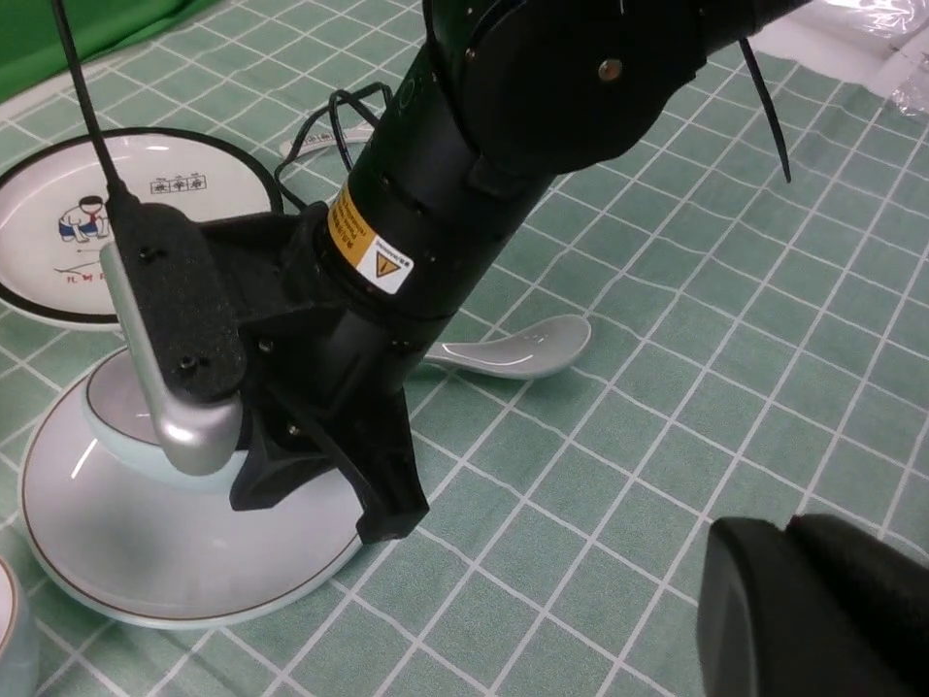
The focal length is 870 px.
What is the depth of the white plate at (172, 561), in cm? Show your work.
True size ≈ 15.8 cm
Opposite edges: (23, 471), (325, 581)
Apparent size = √((325 − 23)² + (581 − 471)²) = 321 px
Distance from the camera = focal length × true size / apparent size = 870 × 15.8 / 321 = 42.8 cm
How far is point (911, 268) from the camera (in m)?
0.597
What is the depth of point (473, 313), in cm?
54.6
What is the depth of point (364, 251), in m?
0.295
